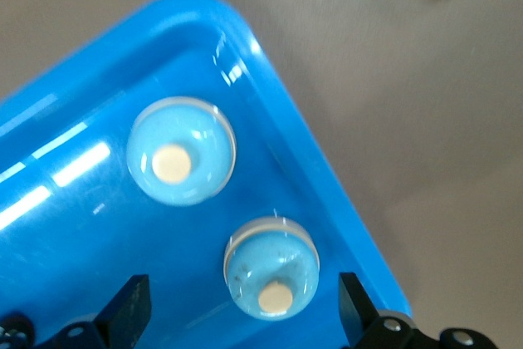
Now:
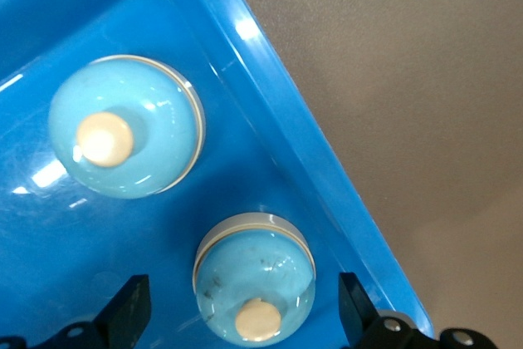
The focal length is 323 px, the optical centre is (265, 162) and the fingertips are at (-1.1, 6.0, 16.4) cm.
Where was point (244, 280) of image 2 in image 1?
[265, 268]
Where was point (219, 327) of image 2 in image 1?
[245, 304]
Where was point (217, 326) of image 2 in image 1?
[244, 303]
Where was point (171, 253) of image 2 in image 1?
[208, 247]
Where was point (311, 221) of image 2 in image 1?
[316, 224]
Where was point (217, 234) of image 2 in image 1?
[243, 233]
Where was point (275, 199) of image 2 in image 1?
[286, 204]
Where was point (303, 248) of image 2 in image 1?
[309, 244]
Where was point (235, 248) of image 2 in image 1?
[258, 243]
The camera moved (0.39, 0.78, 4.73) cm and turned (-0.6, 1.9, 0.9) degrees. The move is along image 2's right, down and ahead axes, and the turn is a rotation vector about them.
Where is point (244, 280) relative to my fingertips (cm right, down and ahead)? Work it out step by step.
Match in image 1: (265, 268)
Lens distortion: small
Without the rotation = (265, 268) rotated by (0.6, -1.9, -0.9) degrees = (256, 264)
Shift in y = 264 - 280 = -16 px
Pixels from centre = 264 - 162 = 102 px
Depth = (focal length * move down - pixels from centre * move ahead) / shift = (323 * 0.78 - 102 * 4.73) / (-16) = (251.94 - 482.46) / (-16) = -230.52 / (-16) = 14.4 cm
Right of the camera = (x - centre x) * depth / focal length = (244 - 265) * 14.4 / 323 = -0.9 cm
Down from the camera = (y - centre y) * depth / focal length = (280 - 162) * 14.4 / 323 = 5.3 cm
From the fingertips = (right, down, depth) - fingertips = (-0.9, 5.3, 14.4) - (-1.1, 6.0, 16.4) = (0.2, -0.7, -2.0) cm
Would the fingertips close on that exact spot? yes
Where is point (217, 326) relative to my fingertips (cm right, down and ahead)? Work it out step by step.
Match in image 1: (244, 303)
Lens distortion: small
Without the rotation = (244, 303) rotated by (0.6, -1.9, -0.9) degrees = (236, 300)
Shift in y = 300 - 326 = -26 px
Pixels from centre = 300 - 162 = 138 px
Depth = (focal length * move down - pixels from centre * move ahead) / shift = (323 * 0.78 - 138 * 4.73) / (-26) = (251.94 - 652.74) / (-26) = -400.8 / (-26) = 15.4 cm
Right of the camera = (x - centre x) * depth / focal length = (217 - 265) * 15.4 / 323 = -2.3 cm
Down from the camera = (y - centre y) * depth / focal length = (326 - 162) * 15.4 / 323 = 7.8 cm
From the fingertips = (right, down, depth) - fingertips = (-2.3, 7.8, 15.4) - (-1.1, 6.0, 16.4) = (-1.2, 1.8, -1.0) cm
Would the fingertips close on that exact spot? maybe
